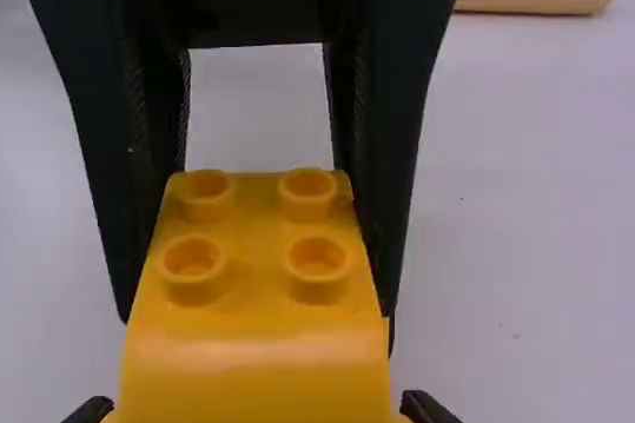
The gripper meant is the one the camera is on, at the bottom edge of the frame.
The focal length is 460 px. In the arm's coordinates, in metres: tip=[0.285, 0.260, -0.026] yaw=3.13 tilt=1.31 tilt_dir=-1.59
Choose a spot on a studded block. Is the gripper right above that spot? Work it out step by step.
Studded block: pixel (255, 344)
Going straight down, the gripper lands at: (262, 420)
Gap right in the image ≈ -0.002 m
Gap up in the image ≈ -0.013 m (measured in the arm's xy plane; from this camera angle, the point appears above the landing spot)
Image right, in the arm's axes = (cos(yaw), sin(yaw)) = (cos(3.13), sin(3.13)) = (-1.000, 0.012)
Image up, in the arm's axes = (-sin(yaw), cos(yaw)) = (-0.012, -1.000)
Move = gap right · image right + gap up · image up = -0.002 · (-1.000, 0.012) + (-0.013) · (-0.012, -1.000) = (0.002, 0.013) m
New position = tip + move = (0.285, 0.260) + (0.002, 0.013) = (0.287, 0.273) m
Length of the move = √(0.002² + 0.013²) = 0.013 m
Lined up (within 0.02 m)? 0.013 < 0.02, so yes
